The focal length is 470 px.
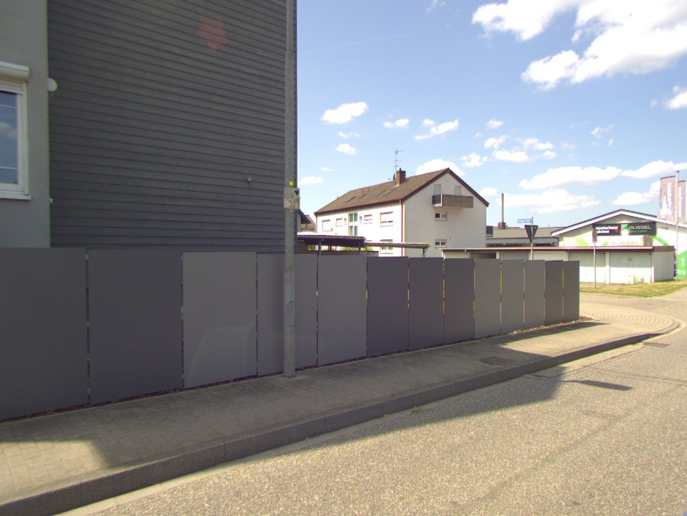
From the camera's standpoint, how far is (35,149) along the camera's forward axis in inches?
221

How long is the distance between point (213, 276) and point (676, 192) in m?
35.5

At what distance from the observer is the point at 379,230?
164 feet

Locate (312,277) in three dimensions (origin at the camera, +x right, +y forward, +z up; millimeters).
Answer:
(-399, 6031, -241)

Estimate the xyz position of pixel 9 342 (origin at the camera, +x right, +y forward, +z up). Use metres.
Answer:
(-2.84, 3.95, -0.69)

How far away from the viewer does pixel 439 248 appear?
158 ft

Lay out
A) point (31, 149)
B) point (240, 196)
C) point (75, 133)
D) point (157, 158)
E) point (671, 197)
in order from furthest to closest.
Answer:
1. point (671, 197)
2. point (240, 196)
3. point (157, 158)
4. point (75, 133)
5. point (31, 149)

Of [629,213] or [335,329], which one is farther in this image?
[629,213]

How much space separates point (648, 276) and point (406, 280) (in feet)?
100

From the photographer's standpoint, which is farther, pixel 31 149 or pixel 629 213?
pixel 629 213

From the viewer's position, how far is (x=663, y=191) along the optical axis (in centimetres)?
3213

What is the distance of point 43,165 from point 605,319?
12169 mm

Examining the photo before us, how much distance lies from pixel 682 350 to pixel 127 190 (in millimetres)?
9928

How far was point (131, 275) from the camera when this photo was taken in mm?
4598

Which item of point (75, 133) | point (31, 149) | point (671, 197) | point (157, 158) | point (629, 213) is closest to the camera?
point (31, 149)

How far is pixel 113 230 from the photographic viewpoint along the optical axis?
7.27m

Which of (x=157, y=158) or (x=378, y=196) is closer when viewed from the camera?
(x=157, y=158)

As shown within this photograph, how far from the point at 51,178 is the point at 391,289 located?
521cm

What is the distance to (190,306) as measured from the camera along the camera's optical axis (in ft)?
16.3

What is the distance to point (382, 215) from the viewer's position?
163 feet

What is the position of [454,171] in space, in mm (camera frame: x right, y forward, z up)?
(11642, 48712, 8638)

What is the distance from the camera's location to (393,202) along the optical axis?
4765 cm

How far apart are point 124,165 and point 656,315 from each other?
45.3ft
